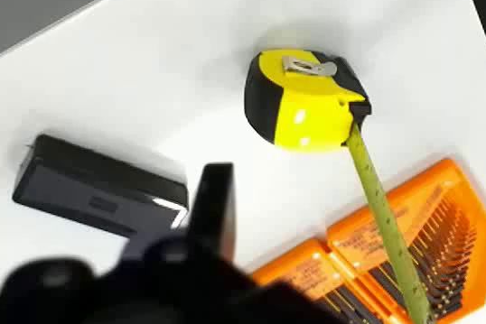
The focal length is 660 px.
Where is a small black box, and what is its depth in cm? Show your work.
Location: (101, 187)
Edge pixels: (23, 166), (177, 217)
Span in pixels = √((177 - 23)² + (217 - 166)²) = 162 px
Real span ≈ 11.9 cm
Distance from the camera = focal length × real span / span in pixels = 660 × 11.9 / 162 = 48.5 cm
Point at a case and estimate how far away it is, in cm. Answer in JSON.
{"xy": [462, 236], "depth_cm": 59.8}
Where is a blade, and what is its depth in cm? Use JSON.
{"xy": [387, 218], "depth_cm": 35.5}
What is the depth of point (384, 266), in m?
0.603
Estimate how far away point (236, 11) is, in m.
0.456
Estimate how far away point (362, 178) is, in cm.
39.2
